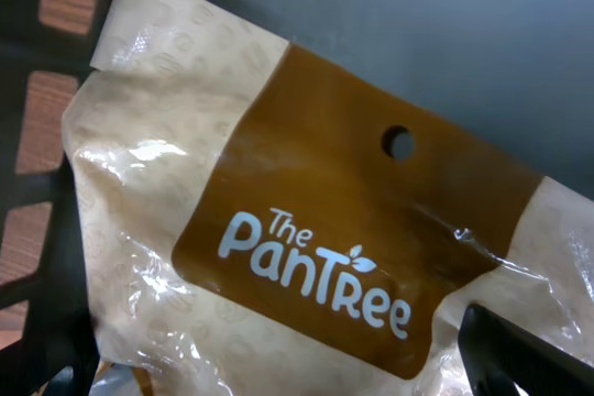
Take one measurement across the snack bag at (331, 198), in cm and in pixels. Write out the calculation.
Real size ≈ 12.6 cm
Edge pixels: (78, 198), (583, 198)
Apparent size = 583 - 78 = 505 px
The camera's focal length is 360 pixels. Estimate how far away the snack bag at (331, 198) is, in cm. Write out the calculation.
Depth = focal length * real size / apparent size = 360 * 12.6 / 505 = 9.0 cm
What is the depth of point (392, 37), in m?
0.09
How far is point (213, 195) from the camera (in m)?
0.09
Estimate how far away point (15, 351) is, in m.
0.07
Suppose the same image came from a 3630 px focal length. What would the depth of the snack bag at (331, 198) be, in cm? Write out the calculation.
Depth = focal length * real size / apparent size = 3630 * 12.6 / 505 = 90.6 cm
